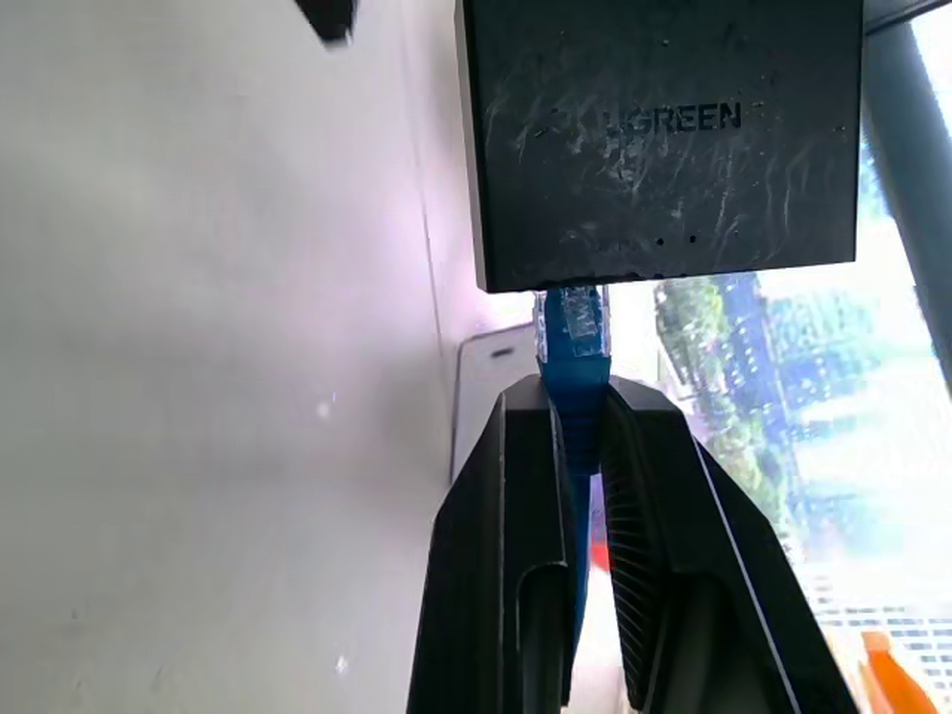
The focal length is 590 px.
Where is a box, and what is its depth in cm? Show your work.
Location: (661, 134)
Edge pixels: (466, 146), (857, 146)
Apparent size = 857 - 466 = 391 px
Real size ≈ 5.0 cm
Distance = focal length * real size / apparent size = 590 * 5.0 / 391 = 7.5 cm
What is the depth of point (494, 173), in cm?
7.5
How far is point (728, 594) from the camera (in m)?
0.057
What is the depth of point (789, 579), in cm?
6.1
